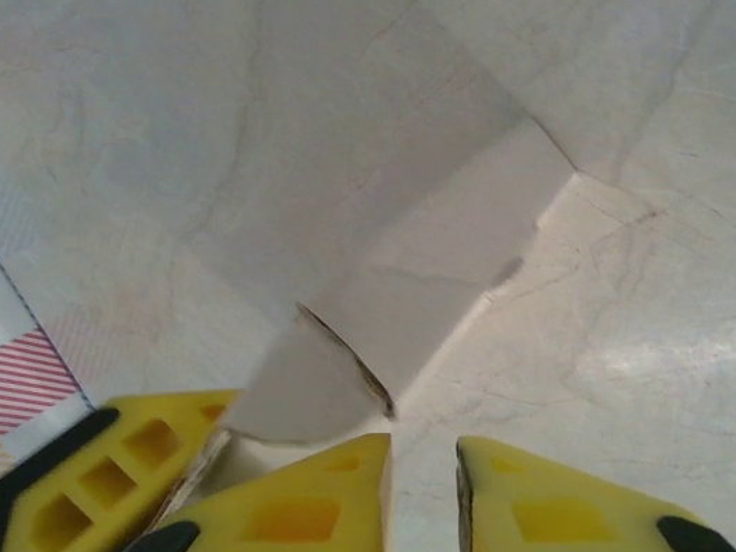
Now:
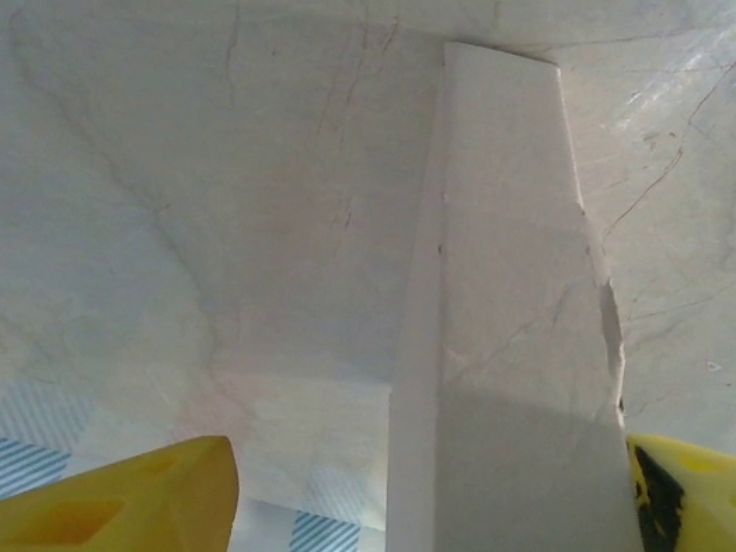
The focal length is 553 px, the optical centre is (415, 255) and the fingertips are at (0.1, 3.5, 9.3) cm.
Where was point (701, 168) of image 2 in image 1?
[583, 287]
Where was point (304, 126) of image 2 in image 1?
[383, 105]
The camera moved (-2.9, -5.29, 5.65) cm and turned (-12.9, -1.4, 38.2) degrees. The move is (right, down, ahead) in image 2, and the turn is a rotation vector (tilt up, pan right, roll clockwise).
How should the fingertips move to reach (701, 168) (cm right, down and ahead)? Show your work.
In image 1: (583, 287)
Lens distortion: small
Corrected for the turn = (583, 287) rotated by (12.9, 1.4, -38.2) degrees = (545, 49)
Shift in x = 545 - 701 = -156 px
Pixels from centre = 545 - 415 = 130 px
Depth = (focal length * move right - pixels from centre * move ahead) / shift = (553 * (-2.9) - 130 * 5.65) / (-156) = (-1603.7 - 734.5) / (-156) = -2338.2 / (-156) = 15.0 cm
Right of the camera = (x - centre x) * depth / focal length = (701 - 415) * 15.0 / 553 = 7.8 cm
Down from the camera = (y - centre y) * depth / focal length = (168 - 255) * 15.0 / 553 = -2.4 cm
From the fingertips = (right, down, depth) - fingertips = (7.8, -2.4, 15.0) - (0.1, 3.5, 9.3) = (7.7, -5.9, 5.7) cm
Between the fingers? no
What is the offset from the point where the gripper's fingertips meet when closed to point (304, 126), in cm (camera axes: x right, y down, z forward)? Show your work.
In image 1: (383, 105)
Lens distortion: small
Corrected for the turn = (383, 105) rotated by (12.9, 1.4, -38.2) degrees = (259, 25)
Shift in y = 25 - 126 = -101 px
Pixels from centre = 25 - 255 = -230 px
Depth = (focal length * move down - pixels from centre * move ahead) / shift = (553 * (-5.29) - (-230) * 5.65) / (-101) = (-2925.37 - (-1299.5)) / (-101) = -1625.87 / (-101) = 16.1 cm
Right of the camera = (x - centre x) * depth / focal length = (304 - 415) * 16.1 / 553 = -3.2 cm
Down from the camera = (y - centre y) * depth / focal length = (126 - 255) * 16.1 / 553 = -3.8 cm
From the fingertips = (right, down, depth) - fingertips = (-3.2, -3.8, 16.1) - (0.1, 3.5, 9.3) = (-3.3, -7.3, 6.8) cm
Between the fingers? no
